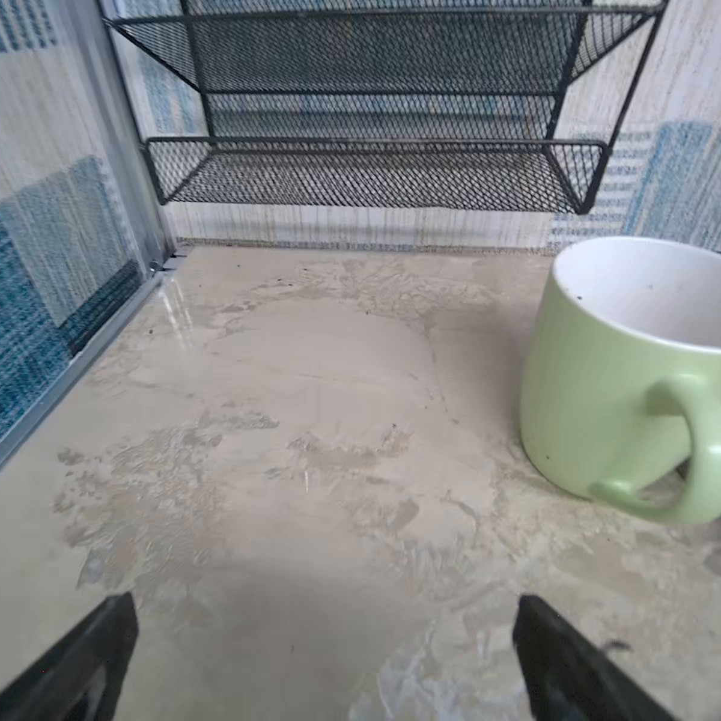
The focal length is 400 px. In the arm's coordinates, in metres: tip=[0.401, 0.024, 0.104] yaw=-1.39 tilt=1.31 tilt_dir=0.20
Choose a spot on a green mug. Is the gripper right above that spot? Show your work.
Green mug: pixel (632, 374)
Where the gripper would land: (334, 683)
Gap right in the picture: about 0.115 m
Gap up in the picture: about 0.067 m
Picture right, in the arm's axes = (cos(yaw), sin(yaw)) = (cos(-1.39), sin(-1.39)) = (0.180, -0.984)
Picture up, in the arm's axes = (-sin(yaw), cos(yaw)) = (0.984, 0.180)
Move = gap right * picture right + gap up * picture up = 0.115 * (0.180, -0.984) + 0.067 * (0.984, 0.180) = (0.087, -0.101) m
Goal = tip + move = (0.401, 0.024) + (0.087, -0.101) = (0.488, -0.077) m
Length of the move = sqrt(0.087^2 + (-0.101)^2) = 0.133 m
Lined up (within 0.02 m)? 0.133 >= 0.02, so no
